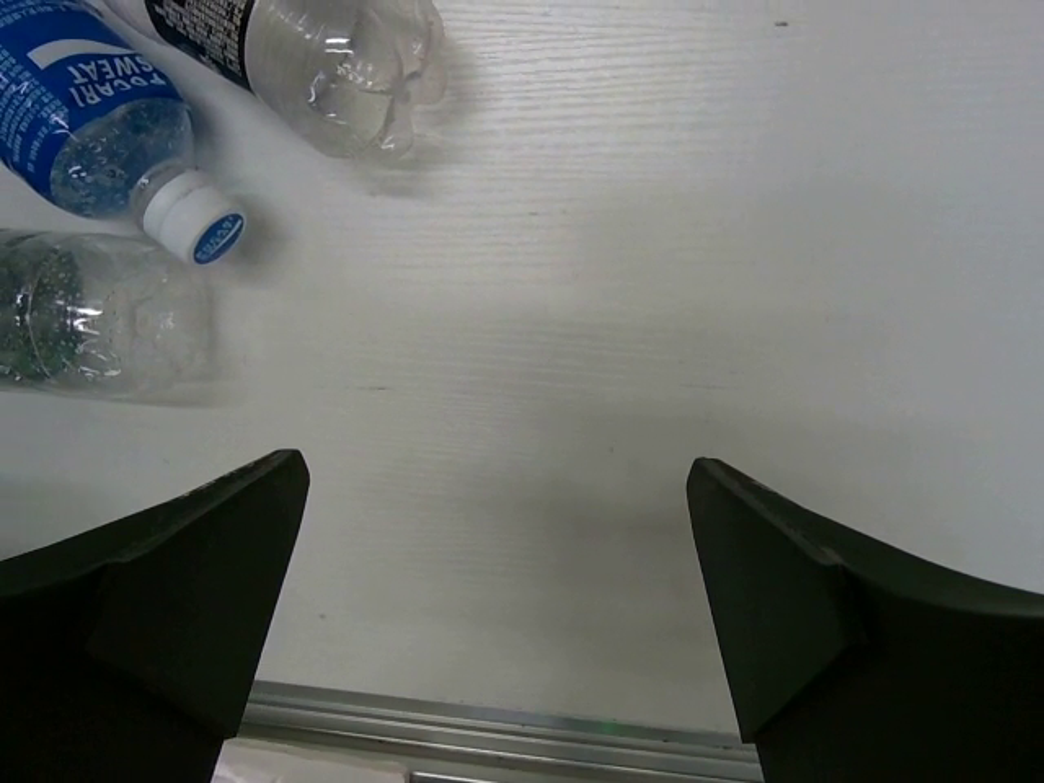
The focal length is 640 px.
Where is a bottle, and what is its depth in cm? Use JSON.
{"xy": [95, 126], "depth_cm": 21.4}
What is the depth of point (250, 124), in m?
0.261
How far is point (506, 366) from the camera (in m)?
0.270
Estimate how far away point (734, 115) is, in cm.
23.6
